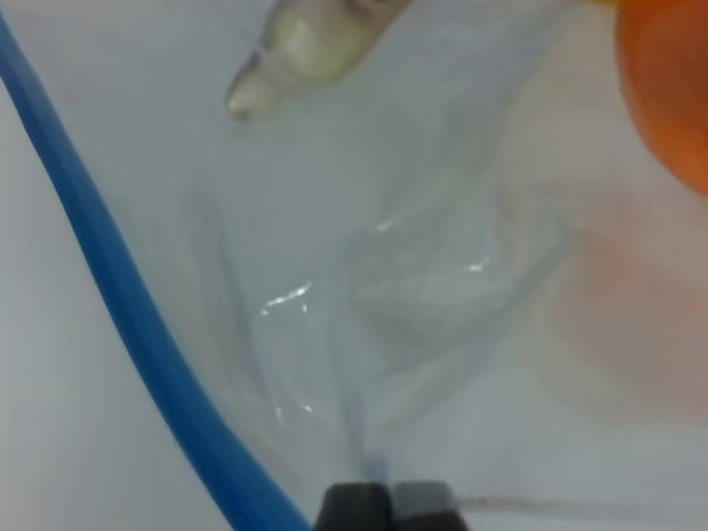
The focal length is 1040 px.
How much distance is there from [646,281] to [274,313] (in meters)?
0.141

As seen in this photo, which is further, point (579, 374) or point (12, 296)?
point (12, 296)

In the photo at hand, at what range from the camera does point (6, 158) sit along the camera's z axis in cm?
47.1

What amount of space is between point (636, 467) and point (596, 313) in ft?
0.145

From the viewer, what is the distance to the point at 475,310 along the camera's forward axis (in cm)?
32.3

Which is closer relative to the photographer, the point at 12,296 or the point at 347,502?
the point at 347,502

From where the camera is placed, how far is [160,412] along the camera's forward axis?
0.401 meters

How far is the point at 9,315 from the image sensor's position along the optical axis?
46.0cm

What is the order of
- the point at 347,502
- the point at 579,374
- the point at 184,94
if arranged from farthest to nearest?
the point at 184,94, the point at 579,374, the point at 347,502

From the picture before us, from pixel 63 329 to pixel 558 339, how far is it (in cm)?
22.5

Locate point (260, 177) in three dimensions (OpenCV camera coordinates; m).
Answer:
(-0.035, -0.033, 0.389)

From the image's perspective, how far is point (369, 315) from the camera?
34.6 centimetres

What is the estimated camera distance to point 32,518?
0.444 meters

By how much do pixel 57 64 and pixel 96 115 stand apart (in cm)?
3.9

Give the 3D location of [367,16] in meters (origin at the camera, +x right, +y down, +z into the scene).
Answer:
(0.005, -0.082, 0.344)

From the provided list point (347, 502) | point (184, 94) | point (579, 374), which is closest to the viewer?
point (347, 502)

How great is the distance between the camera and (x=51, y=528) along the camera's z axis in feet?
1.430

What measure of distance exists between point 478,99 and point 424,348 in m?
0.081

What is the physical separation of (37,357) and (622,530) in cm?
26.3

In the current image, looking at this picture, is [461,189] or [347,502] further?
[461,189]

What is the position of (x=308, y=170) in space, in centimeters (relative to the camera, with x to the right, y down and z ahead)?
(-1.6, -3.4, 37.5)

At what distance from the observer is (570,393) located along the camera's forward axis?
302mm

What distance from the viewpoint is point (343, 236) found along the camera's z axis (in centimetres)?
36.2
